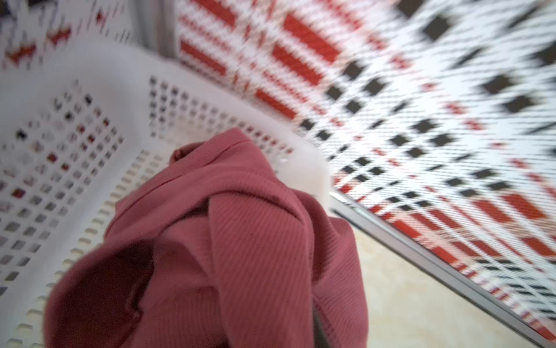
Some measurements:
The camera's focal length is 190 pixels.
Question: Compute the depth of pixel <329, 175> in camera coordinates.
Answer: approximately 227mm

Question: Pixel <452, 90> closer than 90mm to the lens? True or false?
Answer: false

Question: What's the camera depth reading for pixel <182, 94>?
Answer: approximately 208mm

Question: Pixel <182, 94> is how far from pixel <283, 165>?
Answer: approximately 135mm

Question: Is pixel <120, 28> located more distant from the camera compared to pixel <394, 156>? True or false?
Answer: false

Question: What distance is pixel <283, 165> from the camera at?
Answer: approximately 250mm

Question: distance from pixel <394, 156> to pixel <452, 90>?
Answer: approximately 109mm

Question: What's the depth to pixel <211, 14>?
Answer: approximately 221mm

